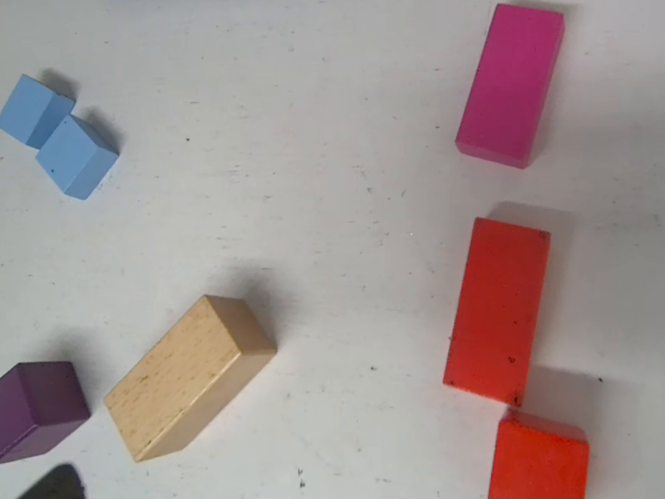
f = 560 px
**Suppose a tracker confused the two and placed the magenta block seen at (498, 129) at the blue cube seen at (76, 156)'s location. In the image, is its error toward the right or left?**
left

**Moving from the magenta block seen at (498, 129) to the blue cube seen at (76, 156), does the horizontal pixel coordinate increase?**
no

